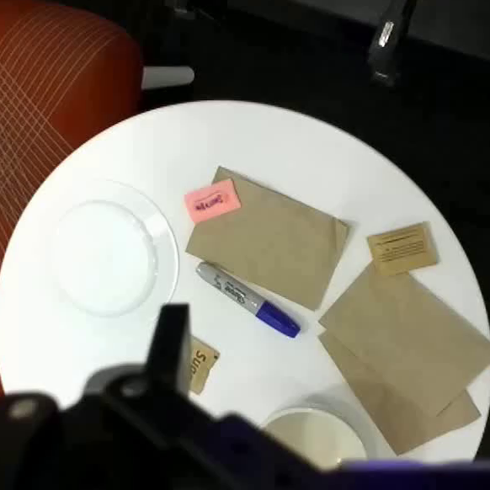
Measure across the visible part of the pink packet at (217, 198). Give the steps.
Real size ≈ 5.8 cm
Edge pixels: (188, 209), (235, 192)
Size in pixels = sqrt((235 - 188)^2 + (209 - 192)^2) = 50 px
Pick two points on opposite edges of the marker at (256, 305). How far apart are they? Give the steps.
Real size ≈ 13.5 cm
Edge pixels: (199, 265), (297, 333)
Size in pixels = sqrt((297 - 199)^2 + (333 - 265)^2) = 119 px
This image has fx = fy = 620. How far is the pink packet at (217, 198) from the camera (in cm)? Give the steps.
Depth = focal length * real size / size in pixels = 620 * 5.8 / 50 = 71.9 cm
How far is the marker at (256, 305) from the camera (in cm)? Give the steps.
Depth = focal length * real size / size in pixels = 620 * 13.5 / 119 = 70.3 cm
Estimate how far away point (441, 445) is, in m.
0.707
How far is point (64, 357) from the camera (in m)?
0.781
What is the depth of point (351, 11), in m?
0.583
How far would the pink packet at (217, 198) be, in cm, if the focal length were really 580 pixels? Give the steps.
Depth = focal length * real size / size in pixels = 580 * 5.8 / 50 = 67.3 cm
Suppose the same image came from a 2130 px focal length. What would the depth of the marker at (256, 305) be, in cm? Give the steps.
Depth = focal length * real size / size in pixels = 2130 * 13.5 / 119 = 241.6 cm
